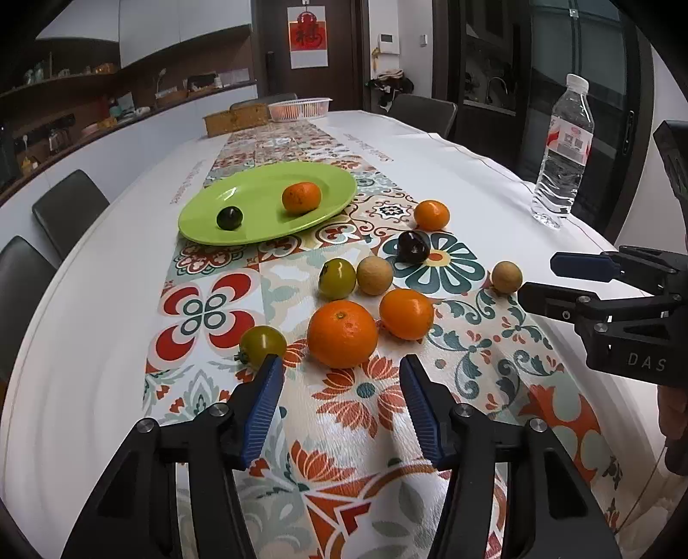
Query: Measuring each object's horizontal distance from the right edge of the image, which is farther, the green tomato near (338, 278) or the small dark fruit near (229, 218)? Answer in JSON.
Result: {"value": "the small dark fruit"}
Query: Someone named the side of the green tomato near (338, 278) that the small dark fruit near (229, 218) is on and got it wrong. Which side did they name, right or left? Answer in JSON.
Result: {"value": "right"}
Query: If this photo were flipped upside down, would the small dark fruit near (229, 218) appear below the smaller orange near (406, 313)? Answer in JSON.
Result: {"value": "yes"}
